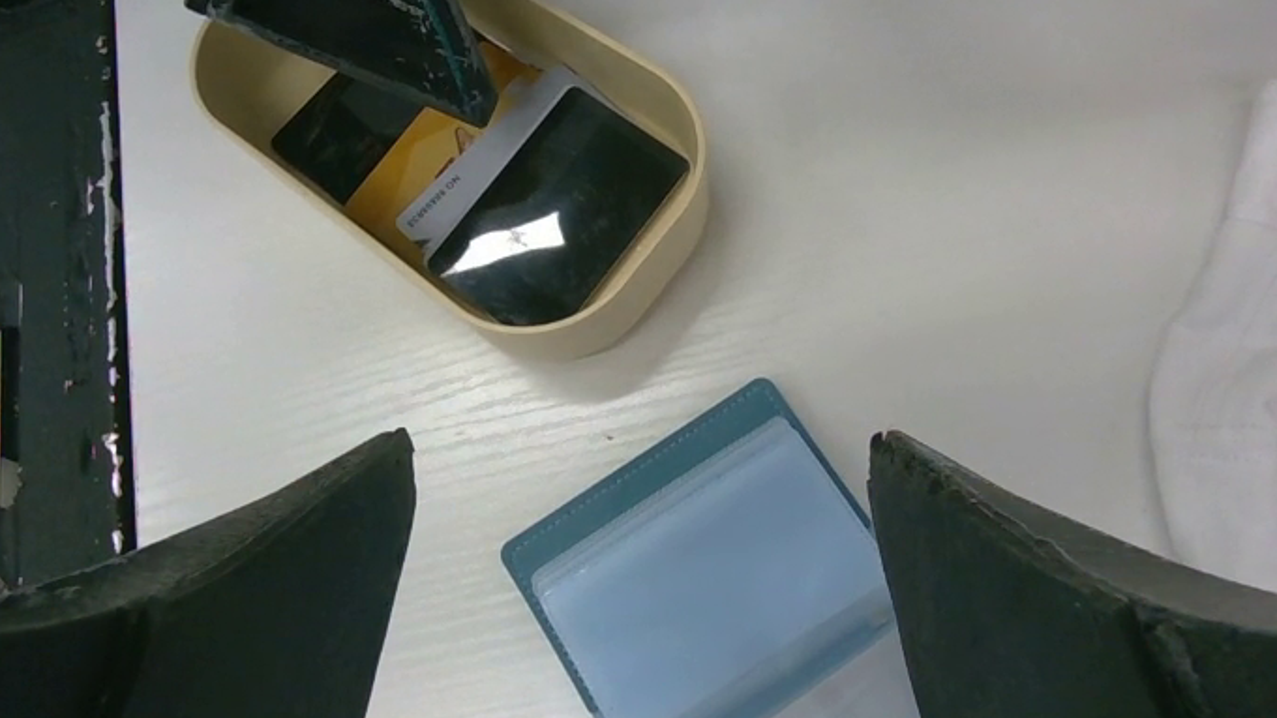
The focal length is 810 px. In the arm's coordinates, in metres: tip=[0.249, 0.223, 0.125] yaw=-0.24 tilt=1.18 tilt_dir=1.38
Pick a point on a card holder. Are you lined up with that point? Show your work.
Card holder: pixel (698, 576)
Going straight down, the gripper lands at: (678, 508)
Offset right in the picture: about 0.005 m
Offset up in the picture: about -0.021 m
Picture right, in the arm's axes = (cos(yaw), sin(yaw)) = (cos(-0.24), sin(-0.24)) = (0.971, -0.238)
Picture up, in the arm's axes = (-sin(yaw), cos(yaw)) = (0.238, 0.971)
Move = offset right * picture right + offset up * picture up = 0.005 * (0.971, -0.238) + (-0.021) * (0.238, 0.971) = (0.000, -0.022) m
Goal = tip + move = (0.249, 0.223) + (0.000, -0.022) = (0.249, 0.201) m
Length of the move = sqrt(0.000^2 + (-0.022)^2) = 0.022 m
Lined up (within 0.02 m)? 0.022 >= 0.02, so no
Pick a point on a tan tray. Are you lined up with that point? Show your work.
Tan tray: pixel (255, 81)
Going straight down, the gripper lands at: (678, 508)
Offset right in the picture: about -0.160 m
Offset up in the picture: about 0.162 m
Picture right, in the arm's axes = (cos(yaw), sin(yaw)) = (cos(-0.24), sin(-0.24)) = (0.971, -0.238)
Picture up, in the arm's axes = (-sin(yaw), cos(yaw)) = (0.238, 0.971)
Move = offset right * picture right + offset up * picture up = -0.160 * (0.971, -0.238) + 0.162 * (0.238, 0.971) = (-0.117, 0.195) m
Goal = tip + move = (0.249, 0.223) + (-0.117, 0.195) = (0.132, 0.418) m
Length of the move = sqrt((-0.117)^2 + 0.195^2) = 0.227 m
Lined up (within 0.02 m)? 0.227 >= 0.02, so no
